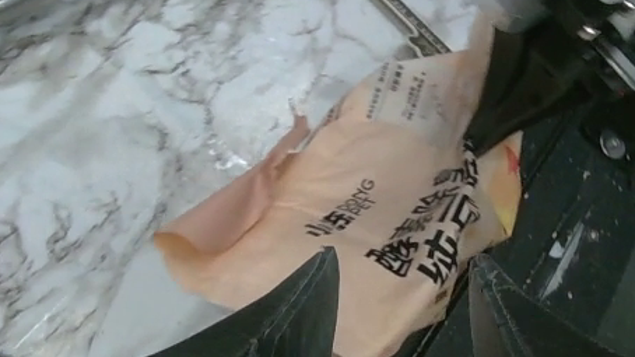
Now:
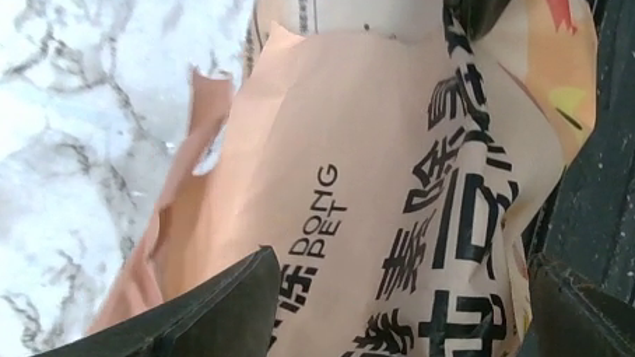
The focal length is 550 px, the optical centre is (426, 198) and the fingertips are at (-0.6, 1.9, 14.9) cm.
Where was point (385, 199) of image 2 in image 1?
[402, 204]
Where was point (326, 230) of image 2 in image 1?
[361, 206]
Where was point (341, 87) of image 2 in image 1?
[383, 154]
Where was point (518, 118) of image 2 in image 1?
[477, 200]
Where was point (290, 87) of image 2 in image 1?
[355, 137]
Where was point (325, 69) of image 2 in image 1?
[376, 142]
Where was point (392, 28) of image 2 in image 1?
[421, 138]
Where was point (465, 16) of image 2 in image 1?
[474, 141]
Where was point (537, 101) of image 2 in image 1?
[489, 203]
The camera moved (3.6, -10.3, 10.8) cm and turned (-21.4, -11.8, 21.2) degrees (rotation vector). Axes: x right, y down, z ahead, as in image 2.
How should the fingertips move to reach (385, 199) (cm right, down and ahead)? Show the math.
Same point in image 1: (402, 204)
Lens distortion: small
Corrected for the turn = (402, 204) rotated by (21.4, 11.8, -21.2) degrees = (481, -20)
Shift in y = -20 − 199 = -219 px
Pixels from centre = -20 − 198 = -218 px
Depth = (focal length × move down − pixels from centre × move ahead) ÷ shift = (550 × (-10.3) − (-218) × 10.8) ÷ (-219) = (-5665 − (-2354.4)) ÷ (-219) = -3310.6 ÷ (-219) = 15.1 cm
Right of the camera = (x − centre x) × depth ÷ focal length = (385 − 426) × 15.1 ÷ 550 = -1.1 cm
Down from the camera = (y − centre y) × depth ÷ focal length = (199 − 198) × 15.1 ÷ 550 = 0.0 cm
Offset = (right, down, depth) − fingertips = (-1.1, 0.0, 15.1) − (-0.6, 1.9, 14.9) = (-0.5, -1.9, 0.2) cm
Between the fingers? no
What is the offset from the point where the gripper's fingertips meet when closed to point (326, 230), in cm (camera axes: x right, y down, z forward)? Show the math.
Same point in image 1: (361, 206)
Lens distortion: small
Corrected for the turn = (361, 206) rotated by (21.4, 11.8, -21.2) degrees = (441, 0)
Shift in y = 0 − 230 = -230 px
Pixels from centre = 0 − 198 = -198 px
Depth = (focal length × move down − pixels from centre × move ahead) ÷ shift = (550 × (-10.3) − (-198) × 10.8) ÷ (-230) = (-5665 − (-2138.4)) ÷ (-230) = -3526.6 ÷ (-230) = 15.3 cm
Right of the camera = (x − centre x) × depth ÷ focal length = (326 − 426) × 15.3 ÷ 550 = -2.8 cm
Down from the camera = (y − centre y) × depth ÷ focal length = (230 − 198) × 15.3 ÷ 550 = 0.9 cm
Offset = (right, down, depth) − fingertips = (-2.8, 0.9, 15.3) − (-0.6, 1.9, 14.9) = (-2.2, -1.0, 0.4) cm
Between the fingers? maybe
